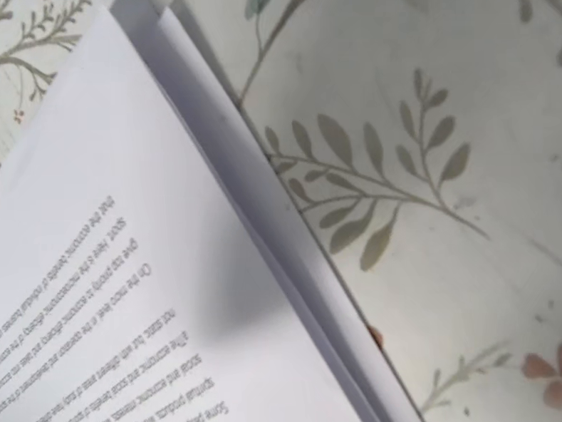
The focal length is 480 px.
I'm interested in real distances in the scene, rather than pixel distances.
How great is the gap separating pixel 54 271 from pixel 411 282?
0.11 m

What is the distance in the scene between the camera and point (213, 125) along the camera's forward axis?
0.381ft

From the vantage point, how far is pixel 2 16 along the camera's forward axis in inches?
5.97

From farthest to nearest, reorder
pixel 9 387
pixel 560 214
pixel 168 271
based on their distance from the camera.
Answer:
pixel 9 387 > pixel 168 271 > pixel 560 214

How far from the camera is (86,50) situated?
13.6cm

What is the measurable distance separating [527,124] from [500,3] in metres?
0.02

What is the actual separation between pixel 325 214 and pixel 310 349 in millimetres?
30

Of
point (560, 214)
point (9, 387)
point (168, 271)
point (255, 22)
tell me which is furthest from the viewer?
point (9, 387)

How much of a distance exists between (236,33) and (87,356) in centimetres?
10.4

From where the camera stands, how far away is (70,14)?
13.7cm

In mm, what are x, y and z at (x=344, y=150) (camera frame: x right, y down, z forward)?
(14, -12, 101)

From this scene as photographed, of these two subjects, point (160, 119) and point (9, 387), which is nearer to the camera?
point (160, 119)

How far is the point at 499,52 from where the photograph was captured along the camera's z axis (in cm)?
8.2

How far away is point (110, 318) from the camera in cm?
14.6

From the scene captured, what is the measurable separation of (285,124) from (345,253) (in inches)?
1.16

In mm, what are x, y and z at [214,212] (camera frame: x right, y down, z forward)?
(-15, 0, 119)

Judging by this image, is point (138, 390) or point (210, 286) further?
point (138, 390)

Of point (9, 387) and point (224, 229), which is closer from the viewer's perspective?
point (224, 229)

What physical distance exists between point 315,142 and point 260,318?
0.139 feet

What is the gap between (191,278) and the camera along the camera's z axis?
12.7 cm

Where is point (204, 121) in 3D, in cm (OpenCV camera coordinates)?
(-1.7, -2.0, 11.7)

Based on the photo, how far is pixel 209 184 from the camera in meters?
0.12

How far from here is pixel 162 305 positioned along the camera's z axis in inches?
5.29
